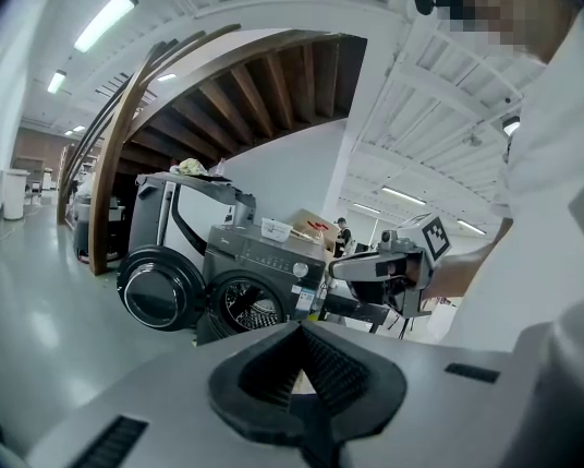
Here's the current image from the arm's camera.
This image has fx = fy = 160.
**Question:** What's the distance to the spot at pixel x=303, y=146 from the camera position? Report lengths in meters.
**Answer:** 2.054 m

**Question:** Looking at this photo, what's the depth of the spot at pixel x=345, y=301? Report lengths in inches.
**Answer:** 43.2 in

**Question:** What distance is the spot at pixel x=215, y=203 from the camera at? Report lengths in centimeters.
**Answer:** 99.5 cm

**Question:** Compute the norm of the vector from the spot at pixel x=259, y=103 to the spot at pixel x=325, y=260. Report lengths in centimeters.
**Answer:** 166.8 cm

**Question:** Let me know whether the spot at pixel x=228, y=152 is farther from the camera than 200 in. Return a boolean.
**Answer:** false

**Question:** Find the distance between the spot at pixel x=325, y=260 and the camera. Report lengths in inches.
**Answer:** 28.4 in

